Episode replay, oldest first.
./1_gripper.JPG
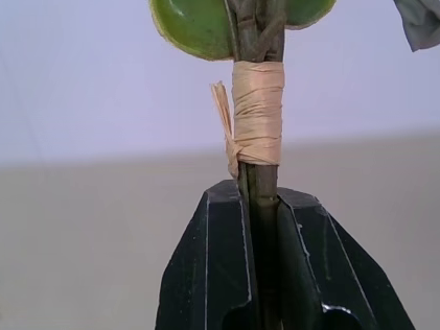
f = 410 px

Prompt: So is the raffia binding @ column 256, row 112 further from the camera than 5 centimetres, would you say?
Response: Yes.

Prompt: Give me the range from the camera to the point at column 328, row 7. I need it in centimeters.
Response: About 9.7 centimetres.

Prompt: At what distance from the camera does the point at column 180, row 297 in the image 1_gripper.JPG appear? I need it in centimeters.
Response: About 6.4 centimetres.

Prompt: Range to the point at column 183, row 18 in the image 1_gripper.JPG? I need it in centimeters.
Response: About 9.1 centimetres.

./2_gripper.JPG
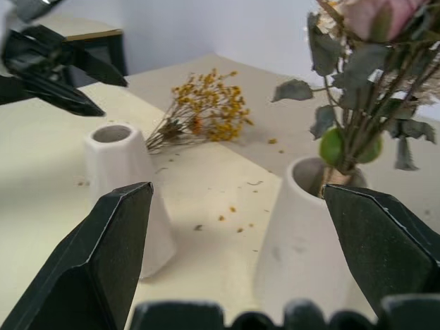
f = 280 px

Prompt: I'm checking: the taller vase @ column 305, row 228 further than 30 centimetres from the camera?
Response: No.

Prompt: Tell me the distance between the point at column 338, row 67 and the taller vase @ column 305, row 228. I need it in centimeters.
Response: About 10.2 centimetres.

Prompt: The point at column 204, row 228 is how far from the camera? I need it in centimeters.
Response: About 33.9 centimetres.

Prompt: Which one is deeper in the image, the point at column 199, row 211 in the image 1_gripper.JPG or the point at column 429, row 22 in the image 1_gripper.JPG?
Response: The point at column 429, row 22 in the image 1_gripper.JPG.

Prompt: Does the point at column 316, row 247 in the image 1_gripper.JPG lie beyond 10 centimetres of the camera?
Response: No.

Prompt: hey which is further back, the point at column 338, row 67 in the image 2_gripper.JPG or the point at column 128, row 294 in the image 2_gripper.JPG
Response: The point at column 338, row 67 in the image 2_gripper.JPG.

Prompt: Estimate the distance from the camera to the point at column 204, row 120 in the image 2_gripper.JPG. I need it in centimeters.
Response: About 52.8 centimetres.

